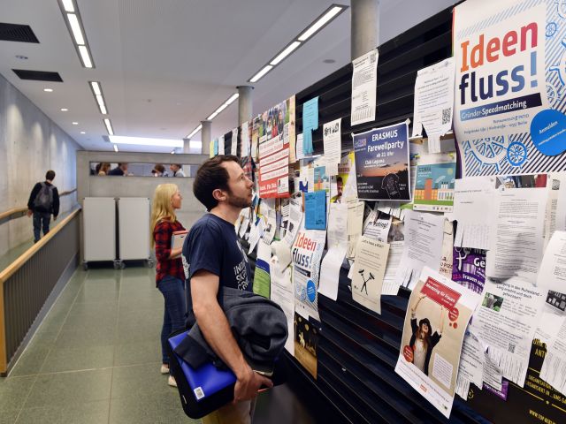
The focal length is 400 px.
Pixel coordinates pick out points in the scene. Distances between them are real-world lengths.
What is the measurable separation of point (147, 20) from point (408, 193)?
19.3ft

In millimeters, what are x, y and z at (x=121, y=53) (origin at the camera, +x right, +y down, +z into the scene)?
(-2843, -2796, 7094)

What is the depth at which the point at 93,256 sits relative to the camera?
718 centimetres

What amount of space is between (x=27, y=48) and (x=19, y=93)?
3.68 metres

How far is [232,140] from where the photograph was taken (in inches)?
110

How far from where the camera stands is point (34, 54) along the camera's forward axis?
7.16m

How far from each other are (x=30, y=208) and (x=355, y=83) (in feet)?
27.8

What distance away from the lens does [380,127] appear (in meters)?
1.18

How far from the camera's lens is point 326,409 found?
4.82ft

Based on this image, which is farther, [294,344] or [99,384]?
[99,384]

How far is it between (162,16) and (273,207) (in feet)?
15.8

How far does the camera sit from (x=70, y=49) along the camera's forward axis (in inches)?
271

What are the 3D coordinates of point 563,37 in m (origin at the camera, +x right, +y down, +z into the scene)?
(0.49, -0.30, 0.70)

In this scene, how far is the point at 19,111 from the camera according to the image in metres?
9.77

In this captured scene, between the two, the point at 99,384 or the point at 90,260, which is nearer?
the point at 99,384

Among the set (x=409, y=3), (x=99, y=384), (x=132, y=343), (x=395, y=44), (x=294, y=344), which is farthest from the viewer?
(x=409, y=3)

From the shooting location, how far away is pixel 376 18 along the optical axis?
16.3ft

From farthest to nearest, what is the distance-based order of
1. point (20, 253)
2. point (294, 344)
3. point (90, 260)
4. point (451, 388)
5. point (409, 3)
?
point (20, 253) > point (90, 260) > point (409, 3) > point (294, 344) > point (451, 388)

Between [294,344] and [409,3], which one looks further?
[409,3]

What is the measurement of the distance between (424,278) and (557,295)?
327mm

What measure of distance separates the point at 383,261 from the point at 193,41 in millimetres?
6435

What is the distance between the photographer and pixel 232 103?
11.1m

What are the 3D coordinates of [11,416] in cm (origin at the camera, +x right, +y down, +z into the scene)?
(-174, 131, 258)
